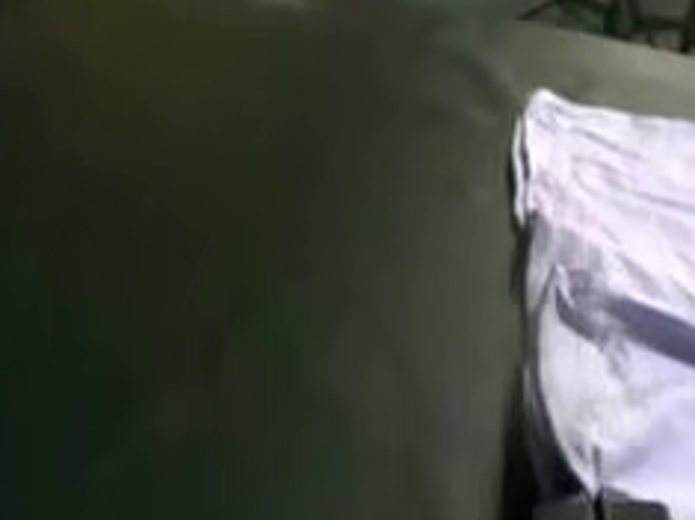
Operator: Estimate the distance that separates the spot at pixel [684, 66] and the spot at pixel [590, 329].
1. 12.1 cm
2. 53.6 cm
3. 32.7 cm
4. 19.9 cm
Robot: 3.
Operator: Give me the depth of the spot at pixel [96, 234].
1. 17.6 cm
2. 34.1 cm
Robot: 2.
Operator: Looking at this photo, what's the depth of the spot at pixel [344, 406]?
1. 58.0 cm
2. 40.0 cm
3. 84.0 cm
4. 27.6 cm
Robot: 4.
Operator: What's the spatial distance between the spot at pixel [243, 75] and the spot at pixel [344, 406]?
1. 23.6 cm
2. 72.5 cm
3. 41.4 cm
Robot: 1.
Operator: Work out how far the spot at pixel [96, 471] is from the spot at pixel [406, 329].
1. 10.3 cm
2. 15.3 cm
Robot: 1.
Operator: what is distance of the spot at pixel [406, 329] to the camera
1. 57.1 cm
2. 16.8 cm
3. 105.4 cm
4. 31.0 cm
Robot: 4.
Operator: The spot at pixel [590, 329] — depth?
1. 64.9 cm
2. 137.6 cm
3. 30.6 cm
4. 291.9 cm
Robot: 3.
